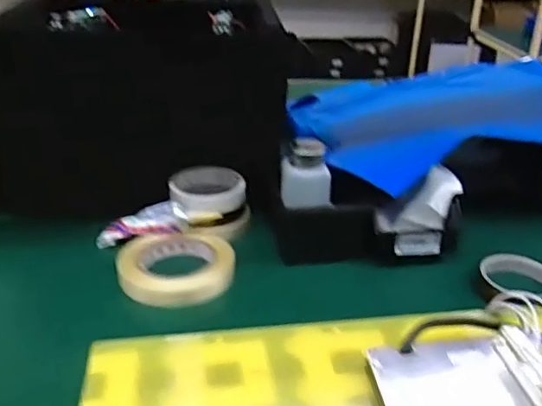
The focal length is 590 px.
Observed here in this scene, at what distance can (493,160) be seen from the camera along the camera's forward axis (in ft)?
2.807

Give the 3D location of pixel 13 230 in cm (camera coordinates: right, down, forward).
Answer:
(-31.9, 3.4, 75.2)

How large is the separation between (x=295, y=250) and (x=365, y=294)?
0.304ft

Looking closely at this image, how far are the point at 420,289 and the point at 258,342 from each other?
14.34 inches

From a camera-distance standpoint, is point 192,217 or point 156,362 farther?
point 192,217

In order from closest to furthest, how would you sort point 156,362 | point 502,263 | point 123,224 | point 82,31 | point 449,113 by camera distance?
1. point 156,362
2. point 502,263
3. point 123,224
4. point 82,31
5. point 449,113

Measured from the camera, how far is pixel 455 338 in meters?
0.327

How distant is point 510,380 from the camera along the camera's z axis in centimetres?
29.5

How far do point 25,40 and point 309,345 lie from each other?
0.593 metres

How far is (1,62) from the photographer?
730mm

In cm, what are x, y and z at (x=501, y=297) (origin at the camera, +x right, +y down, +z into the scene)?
(14.2, 5.8, 35.5)

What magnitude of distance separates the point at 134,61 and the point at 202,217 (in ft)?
0.919

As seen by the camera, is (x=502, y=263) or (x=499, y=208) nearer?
(x=502, y=263)

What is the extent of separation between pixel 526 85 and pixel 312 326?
664mm

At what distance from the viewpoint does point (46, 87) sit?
2.505 ft

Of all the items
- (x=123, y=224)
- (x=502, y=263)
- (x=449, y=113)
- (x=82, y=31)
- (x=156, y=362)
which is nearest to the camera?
(x=156, y=362)

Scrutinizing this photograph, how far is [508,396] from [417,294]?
0.370 meters

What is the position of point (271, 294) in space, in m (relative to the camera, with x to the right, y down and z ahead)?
(0.001, 0.102, 0.659)

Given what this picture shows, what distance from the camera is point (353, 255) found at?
0.657 metres

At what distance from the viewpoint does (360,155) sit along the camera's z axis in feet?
3.113

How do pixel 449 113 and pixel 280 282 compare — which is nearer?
pixel 280 282

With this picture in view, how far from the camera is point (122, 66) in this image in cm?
81.5

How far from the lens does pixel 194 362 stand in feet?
1.054
